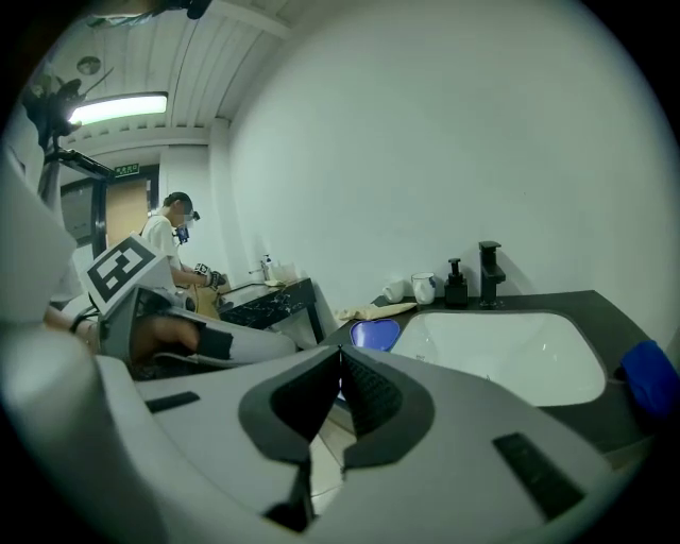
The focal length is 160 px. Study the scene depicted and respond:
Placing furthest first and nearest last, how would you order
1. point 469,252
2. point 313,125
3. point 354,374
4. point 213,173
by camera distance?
point 213,173 > point 313,125 > point 469,252 > point 354,374

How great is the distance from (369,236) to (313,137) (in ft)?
1.912

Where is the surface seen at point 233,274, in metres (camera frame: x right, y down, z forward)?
(-1.112, 0.055, 1.480)

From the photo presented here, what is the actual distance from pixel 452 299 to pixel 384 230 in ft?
1.109

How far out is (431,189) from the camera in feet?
1.462

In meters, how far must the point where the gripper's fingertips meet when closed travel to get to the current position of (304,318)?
0.992

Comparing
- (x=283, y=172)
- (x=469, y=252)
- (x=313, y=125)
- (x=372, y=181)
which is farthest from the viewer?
(x=283, y=172)

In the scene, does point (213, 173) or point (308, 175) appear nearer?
point (308, 175)

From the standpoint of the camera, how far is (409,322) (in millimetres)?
424

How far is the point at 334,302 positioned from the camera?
2.821ft

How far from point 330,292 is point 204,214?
1.627m

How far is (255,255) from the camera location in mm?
1351

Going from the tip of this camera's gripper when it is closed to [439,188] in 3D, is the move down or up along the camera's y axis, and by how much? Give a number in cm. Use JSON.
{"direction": "up", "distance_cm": 30.9}

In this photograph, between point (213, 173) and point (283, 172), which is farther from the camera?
point (213, 173)

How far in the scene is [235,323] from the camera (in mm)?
594

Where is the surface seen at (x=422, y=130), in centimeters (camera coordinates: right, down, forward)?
(27.0, -46.2, 39.8)

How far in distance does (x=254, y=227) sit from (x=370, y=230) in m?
1.069

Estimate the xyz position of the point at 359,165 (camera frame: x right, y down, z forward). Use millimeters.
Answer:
(75, -416, 574)

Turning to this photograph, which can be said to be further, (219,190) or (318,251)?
(219,190)

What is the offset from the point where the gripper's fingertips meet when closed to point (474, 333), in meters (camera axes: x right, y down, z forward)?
(0.351, 0.112, 0.221)

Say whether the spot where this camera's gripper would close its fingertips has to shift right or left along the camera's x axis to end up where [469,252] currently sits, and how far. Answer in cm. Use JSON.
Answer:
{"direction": "right", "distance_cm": 40.9}

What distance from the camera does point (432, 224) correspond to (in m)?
0.475

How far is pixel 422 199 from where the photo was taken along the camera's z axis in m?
0.473

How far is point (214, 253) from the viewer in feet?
4.691

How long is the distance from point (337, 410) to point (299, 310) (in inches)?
26.23

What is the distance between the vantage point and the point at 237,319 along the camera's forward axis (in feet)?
1.975

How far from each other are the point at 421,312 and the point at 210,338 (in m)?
0.514
